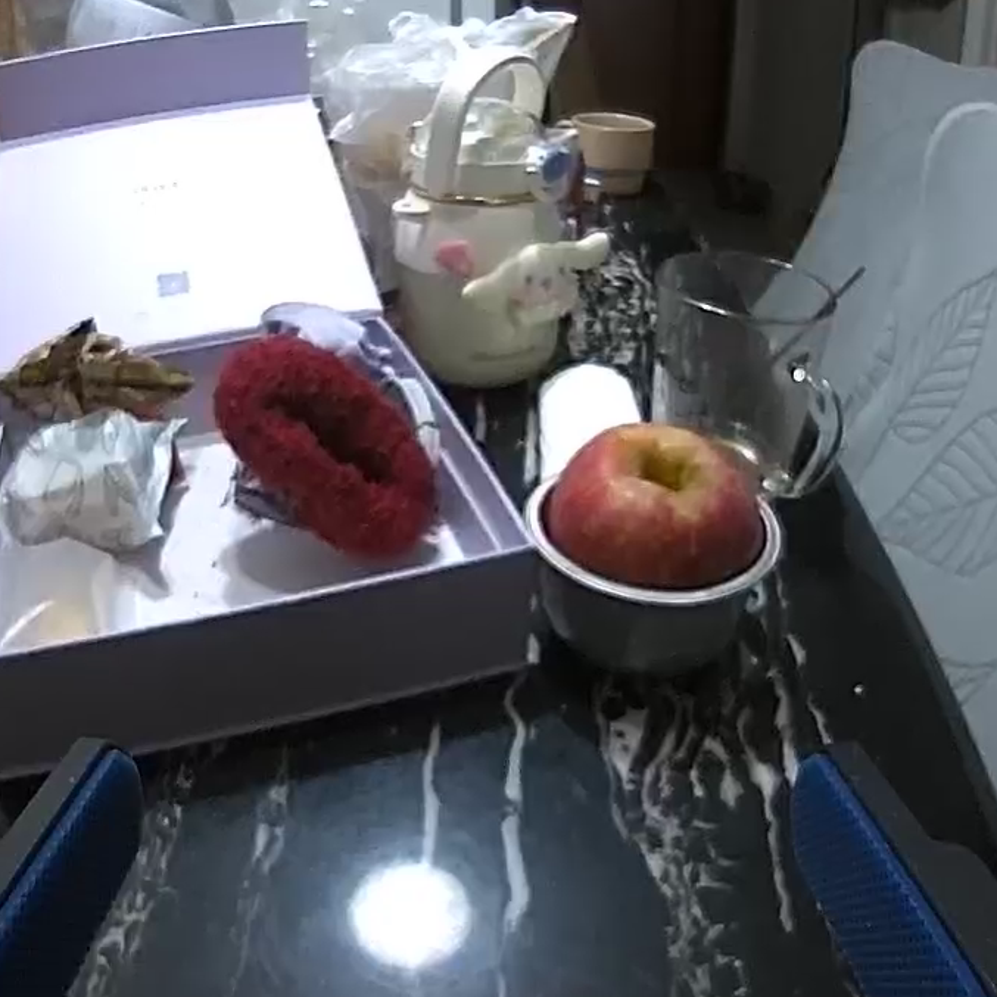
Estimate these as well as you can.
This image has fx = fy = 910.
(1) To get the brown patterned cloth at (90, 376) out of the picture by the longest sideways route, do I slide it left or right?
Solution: right
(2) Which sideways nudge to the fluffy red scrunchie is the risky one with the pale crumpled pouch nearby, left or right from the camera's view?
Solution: left
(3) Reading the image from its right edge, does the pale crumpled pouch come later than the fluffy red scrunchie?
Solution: yes
